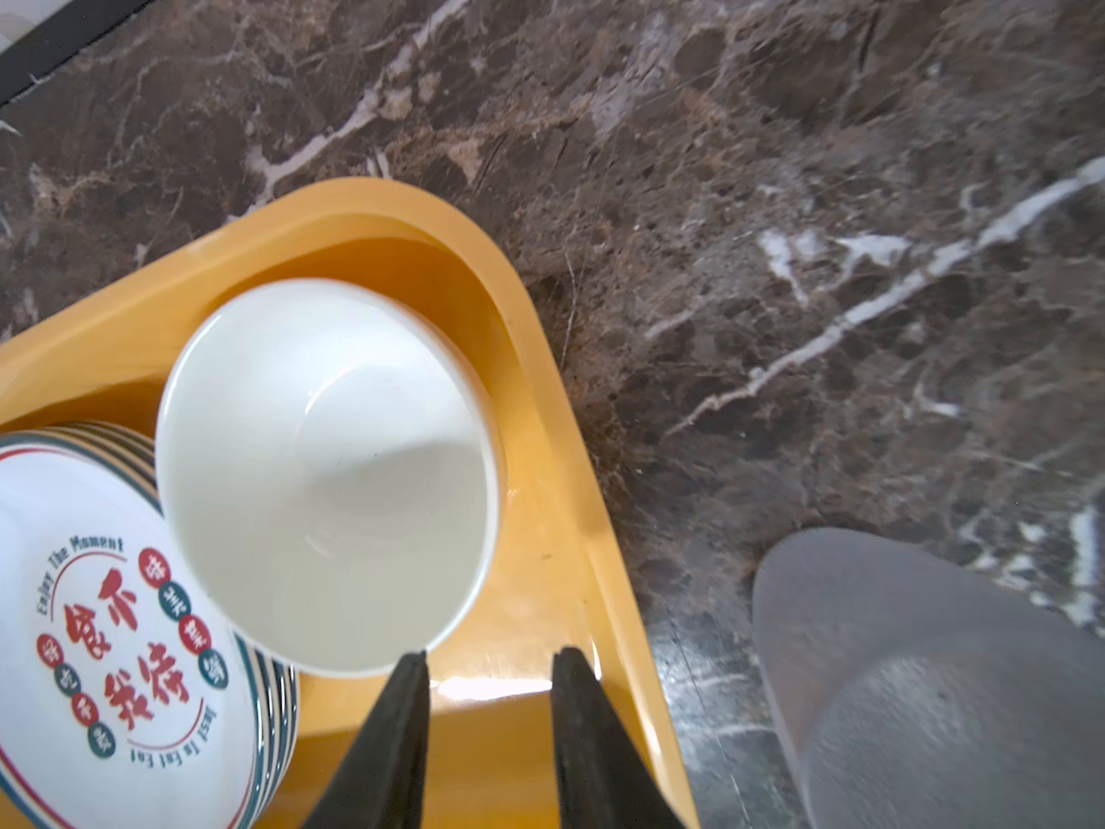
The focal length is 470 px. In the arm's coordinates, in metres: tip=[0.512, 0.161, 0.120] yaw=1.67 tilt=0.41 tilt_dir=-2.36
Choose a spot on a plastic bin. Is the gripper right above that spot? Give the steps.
Plastic bin: pixel (536, 567)
Spot straight below the gripper: (552, 505)
Offset right in the picture ≈ -0.006 m
Offset up in the picture ≈ -0.026 m
Picture right, in the arm's axes = (cos(yaw), sin(yaw)) = (cos(1.67), sin(1.67)) = (-0.099, 0.995)
Picture up, in the arm's axes = (-sin(yaw), cos(yaw)) = (-0.995, -0.099)
Move = offset right × picture right + offset up × picture up = -0.006 × (-0.099, 0.995) + (-0.026) × (-0.995, -0.099) = (0.026, -0.003) m
Goal = tip + move = (0.512, 0.161) + (0.026, -0.003) = (0.538, 0.158) m
Distance to move = √(0.026² + (-0.003)²) = 0.026 m
Lined up (within 0.02 m)? 0.026 ≥ 0.02, so no
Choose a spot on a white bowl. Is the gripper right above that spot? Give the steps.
White bowl: pixel (324, 474)
Spot straight below the gripper: (552, 505)
Offset right in the picture ≈ -0.084 m
Offset up in the picture ≈ 0.015 m
Picture right, in the arm's axes = (cos(yaw), sin(yaw)) = (cos(1.67), sin(1.67)) = (-0.099, 0.995)
Picture up, in the arm's axes = (-sin(yaw), cos(yaw)) = (-0.995, -0.099)
Move = offset right × picture right + offset up × picture up = -0.084 × (-0.099, 0.995) + 0.015 × (-0.995, -0.099) = (-0.007, -0.085) m
Goal = tip + move = (0.512, 0.161) + (-0.007, -0.085) = (0.505, 0.076) m
Distance to move = √((-0.007)² + (-0.085)²) = 0.085 m
Lined up (within 0.02 m)? 0.085 ≥ 0.02, so no
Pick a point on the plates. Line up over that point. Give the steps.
Plates: pixel (66, 610)
Spot straight below the gripper: (552, 505)
Offset right in the picture ≈ -0.232 m
Offset up in the picture ≈ -0.059 m
Picture right, in the arm's axes = (cos(yaw), sin(yaw)) = (cos(1.67), sin(1.67)) = (-0.099, 0.995)
Picture up, in the arm's axes = (-sin(yaw), cos(yaw)) = (-0.995, -0.099)
Move = offset right × picture right + offset up × picture up = -0.232 × (-0.099, 0.995) + (-0.059) × (-0.995, -0.099) = (0.082, -0.225) m
Goal = tip + move = (0.512, 0.161) + (0.082, -0.225) = (0.594, -0.064) m
Distance to move = √(0.082² + (-0.225)²) = 0.239 m
Already lined up (within 0.02 m)? 0.239 ≥ 0.02, so no
